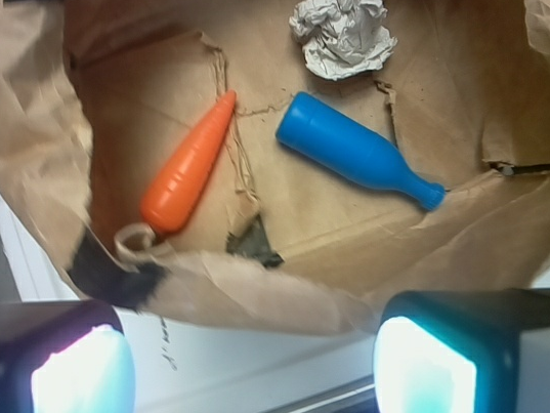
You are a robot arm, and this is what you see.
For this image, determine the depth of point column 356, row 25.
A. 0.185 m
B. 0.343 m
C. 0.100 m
A.
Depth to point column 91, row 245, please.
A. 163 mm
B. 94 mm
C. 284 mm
B.
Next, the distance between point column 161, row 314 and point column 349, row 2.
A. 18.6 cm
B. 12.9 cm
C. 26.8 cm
A.
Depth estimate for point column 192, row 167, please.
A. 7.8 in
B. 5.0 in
A.
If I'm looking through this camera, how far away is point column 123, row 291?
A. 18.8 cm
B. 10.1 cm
B.
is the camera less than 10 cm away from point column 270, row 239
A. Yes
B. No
B.
